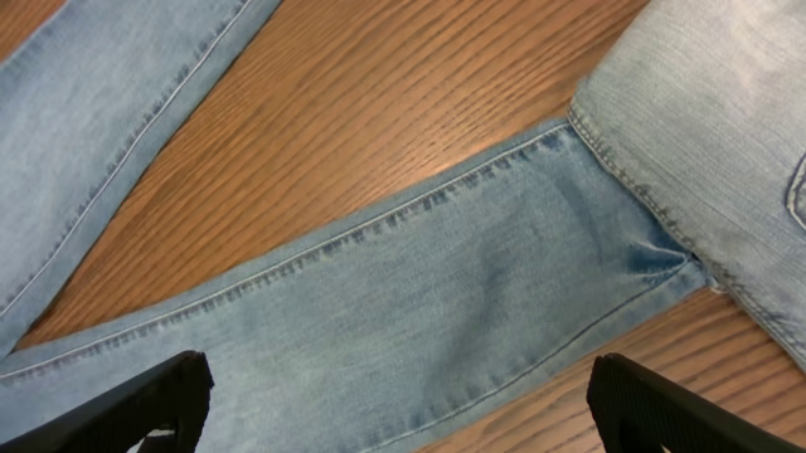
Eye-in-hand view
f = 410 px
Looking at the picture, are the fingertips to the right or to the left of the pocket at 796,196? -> left
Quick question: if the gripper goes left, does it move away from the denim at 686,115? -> yes
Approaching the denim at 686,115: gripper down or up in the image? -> up
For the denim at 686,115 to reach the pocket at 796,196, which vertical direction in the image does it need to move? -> down
